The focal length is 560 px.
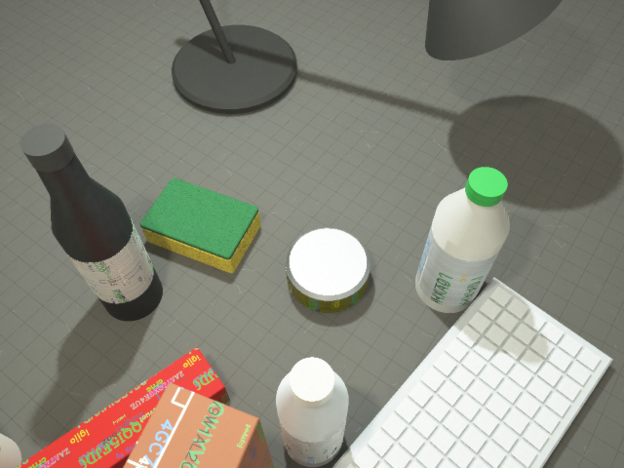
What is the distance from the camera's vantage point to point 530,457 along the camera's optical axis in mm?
472

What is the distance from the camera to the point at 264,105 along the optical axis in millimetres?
719

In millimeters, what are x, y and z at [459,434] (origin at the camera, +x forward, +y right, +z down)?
(482, 127, 173)

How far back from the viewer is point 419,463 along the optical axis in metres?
0.472

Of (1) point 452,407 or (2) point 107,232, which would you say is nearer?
(2) point 107,232

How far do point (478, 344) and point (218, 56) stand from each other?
501 mm

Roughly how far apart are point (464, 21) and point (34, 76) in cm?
57.7

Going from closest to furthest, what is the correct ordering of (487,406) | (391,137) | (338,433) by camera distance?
(338,433) < (487,406) < (391,137)

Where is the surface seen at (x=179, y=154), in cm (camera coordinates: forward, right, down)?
(68.4, -16.1, -9.7)

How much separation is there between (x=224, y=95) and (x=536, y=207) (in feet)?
1.322

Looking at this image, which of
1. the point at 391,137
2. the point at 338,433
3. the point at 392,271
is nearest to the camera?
the point at 338,433

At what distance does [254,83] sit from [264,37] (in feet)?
0.306

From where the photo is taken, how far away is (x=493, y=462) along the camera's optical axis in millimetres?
470

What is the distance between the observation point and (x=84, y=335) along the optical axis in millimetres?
553

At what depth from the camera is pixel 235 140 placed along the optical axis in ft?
2.282

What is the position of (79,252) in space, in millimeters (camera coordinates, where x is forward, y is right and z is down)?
(451, -187, 15)

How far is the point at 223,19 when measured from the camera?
82.9 centimetres

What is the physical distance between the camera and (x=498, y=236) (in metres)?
0.464

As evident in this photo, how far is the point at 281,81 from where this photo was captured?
728 millimetres

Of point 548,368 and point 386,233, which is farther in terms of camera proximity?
point 386,233

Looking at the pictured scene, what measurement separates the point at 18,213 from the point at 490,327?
52.8 centimetres

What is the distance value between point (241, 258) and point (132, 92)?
30.8cm

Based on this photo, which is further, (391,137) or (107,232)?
(391,137)
